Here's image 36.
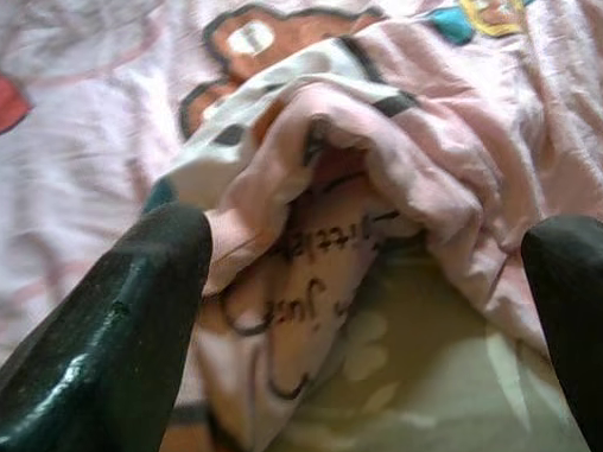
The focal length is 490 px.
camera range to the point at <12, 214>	340 mm.
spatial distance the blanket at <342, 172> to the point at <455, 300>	112 mm.
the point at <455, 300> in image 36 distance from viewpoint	288 mm.
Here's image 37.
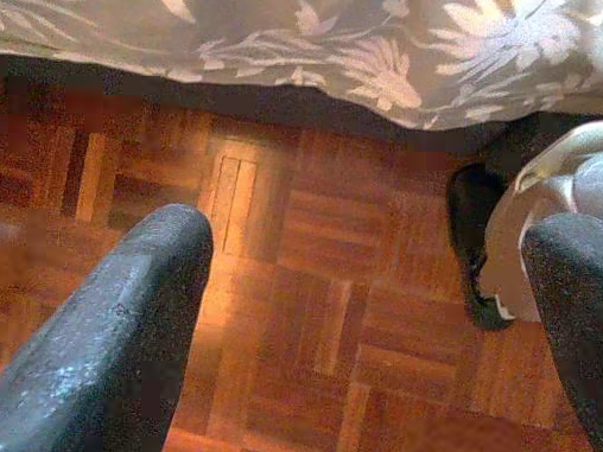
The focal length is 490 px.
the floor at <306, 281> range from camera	662 mm.
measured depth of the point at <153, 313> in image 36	72 mm.
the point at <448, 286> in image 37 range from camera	625 mm.
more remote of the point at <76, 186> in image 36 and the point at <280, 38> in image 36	The point at <280, 38> in image 36.
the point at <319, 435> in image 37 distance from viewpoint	668 mm.
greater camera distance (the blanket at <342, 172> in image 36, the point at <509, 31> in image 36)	The point at <509, 31> in image 36.
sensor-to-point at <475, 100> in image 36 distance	288 mm.
